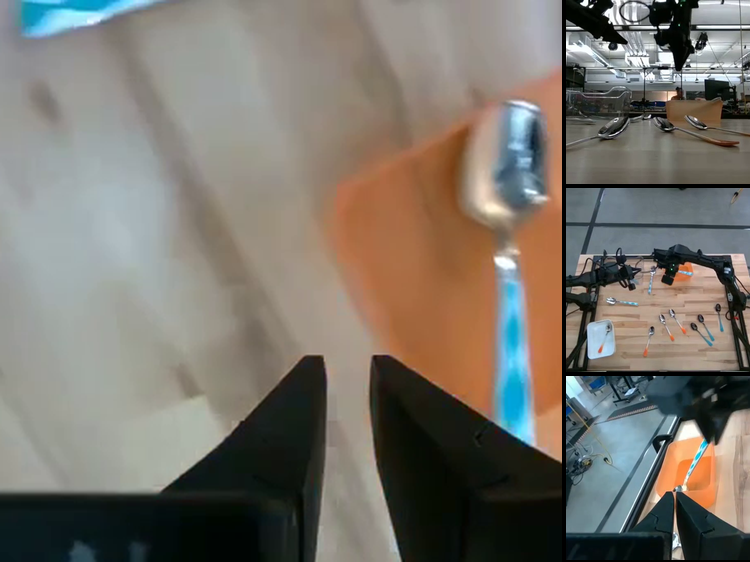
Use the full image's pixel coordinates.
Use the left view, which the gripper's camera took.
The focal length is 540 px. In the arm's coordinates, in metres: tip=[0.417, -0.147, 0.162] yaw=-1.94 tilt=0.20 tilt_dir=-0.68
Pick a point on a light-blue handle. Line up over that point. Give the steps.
Light-blue handle: at (507, 281)
Going straight down, the gripper lands at: (309, 274)
Error right in the picture ≈ 0.090 m
Error up in the picture ≈ 0.000 m
Picture right, in the arm's axes = (cos(yaw), sin(yaw)) = (cos(-1.94), sin(-1.94)) = (-0.361, -0.933)
Picture up, in the arm's axes = (-sin(yaw), cos(yaw)) = (0.933, -0.361)
Move = error right · picture right + error up · picture up = 0.090 · (-0.361, -0.933) + 0.000 · (0.933, -0.361) = (-0.032, -0.084) m
Goal = tip + move = (0.417, -0.147) + (-0.032, -0.084) = (0.385, -0.231) m
Length of the move = √((-0.032)² + (-0.084)²) = 0.090 m
Lined up to begin with (within 0.02 m)? 0.090 ≥ 0.02, so no
